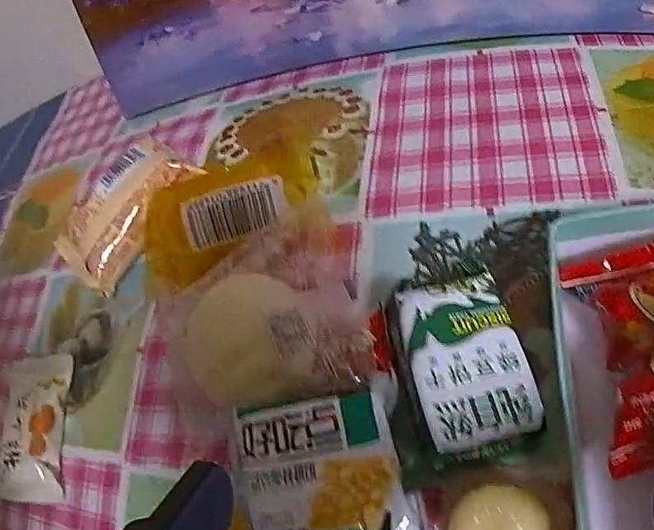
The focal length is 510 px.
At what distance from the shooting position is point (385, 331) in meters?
0.193

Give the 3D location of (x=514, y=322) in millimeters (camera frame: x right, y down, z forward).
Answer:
(75, 23, 194)

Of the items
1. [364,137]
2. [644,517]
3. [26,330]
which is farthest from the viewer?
[26,330]

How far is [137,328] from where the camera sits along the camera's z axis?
27.4 cm

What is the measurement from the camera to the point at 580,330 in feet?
0.581

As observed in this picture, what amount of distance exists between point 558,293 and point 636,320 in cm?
2.9

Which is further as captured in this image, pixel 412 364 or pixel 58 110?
pixel 58 110

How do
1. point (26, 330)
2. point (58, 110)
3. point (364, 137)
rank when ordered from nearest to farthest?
point (364, 137), point (26, 330), point (58, 110)

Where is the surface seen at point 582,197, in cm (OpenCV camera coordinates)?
(11.5, -3.3, 21.1)

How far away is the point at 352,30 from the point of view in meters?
0.312

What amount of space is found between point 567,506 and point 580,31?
27.4 cm

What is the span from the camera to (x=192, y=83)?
1.209 feet

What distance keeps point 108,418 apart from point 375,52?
0.906 feet

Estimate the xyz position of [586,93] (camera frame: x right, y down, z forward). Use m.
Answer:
(0.137, -0.098, 0.242)

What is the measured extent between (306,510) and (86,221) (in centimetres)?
21.2

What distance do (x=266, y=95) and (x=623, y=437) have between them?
303mm

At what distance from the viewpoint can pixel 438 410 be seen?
0.509 ft

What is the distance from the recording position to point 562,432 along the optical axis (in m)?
0.163

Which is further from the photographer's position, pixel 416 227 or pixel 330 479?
pixel 416 227

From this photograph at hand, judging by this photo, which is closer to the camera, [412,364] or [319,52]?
[412,364]

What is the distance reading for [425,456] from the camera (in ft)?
0.505

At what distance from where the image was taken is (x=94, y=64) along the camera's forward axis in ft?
1.617

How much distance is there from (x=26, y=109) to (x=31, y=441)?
0.491m
